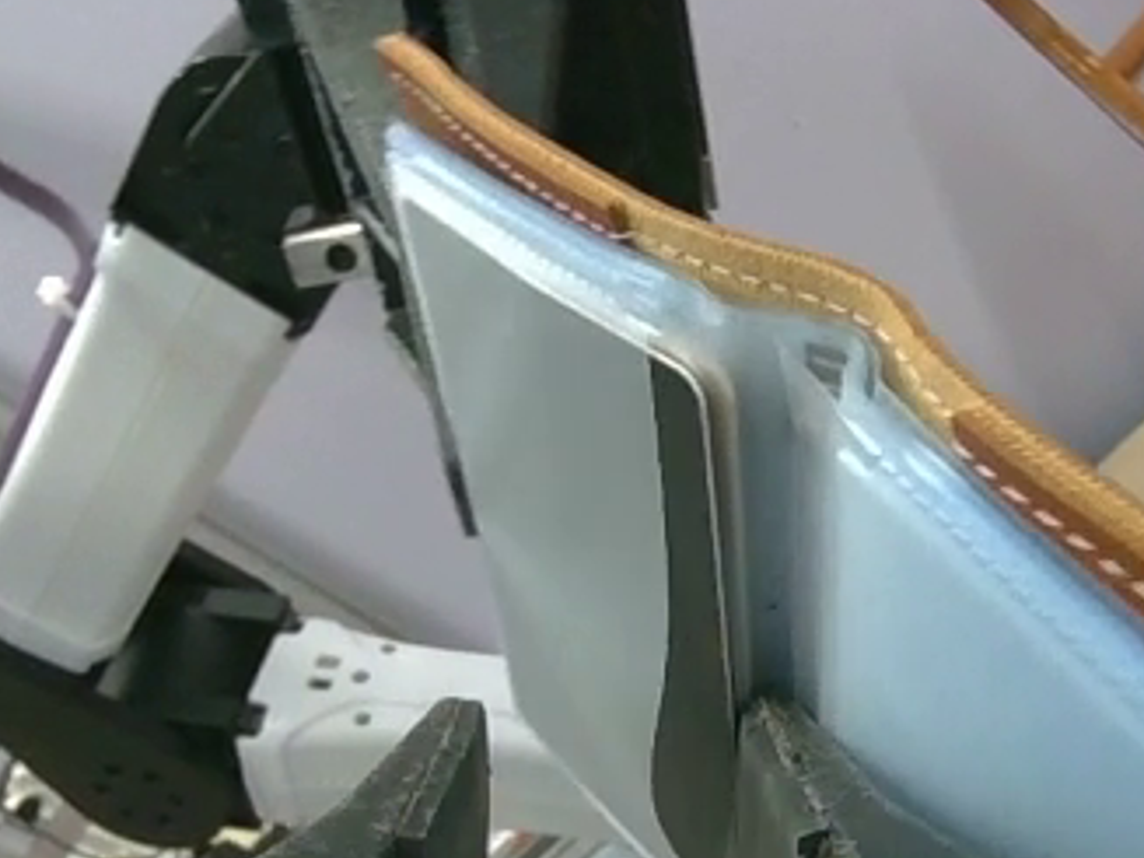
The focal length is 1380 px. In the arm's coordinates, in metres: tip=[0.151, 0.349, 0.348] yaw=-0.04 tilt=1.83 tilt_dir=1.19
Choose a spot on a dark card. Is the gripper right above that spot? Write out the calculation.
Dark card: at (561, 527)
Going straight down, the gripper lands: below the picture
Gap right in the picture ≈ 0.009 m
Gap up in the picture ≈ 0.015 m
Picture right, in the arm's axes = (cos(yaw), sin(yaw)) = (cos(-0.04), sin(-0.04)) = (0.999, -0.040)
Picture up, in the arm's axes = (-sin(yaw), cos(yaw)) = (0.040, 0.999)
Move = gap right × picture right + gap up × picture up = 0.009 × (0.999, -0.040) + 0.015 × (0.040, 0.999) = (0.010, 0.015) m
New position = tip + move = (0.151, 0.349) + (0.010, 0.015) = (0.161, 0.364) m
Length of the move = √(0.010² + 0.015²) = 0.018 m
Lined up (within 0.02 m)? 0.018 < 0.02, so yes
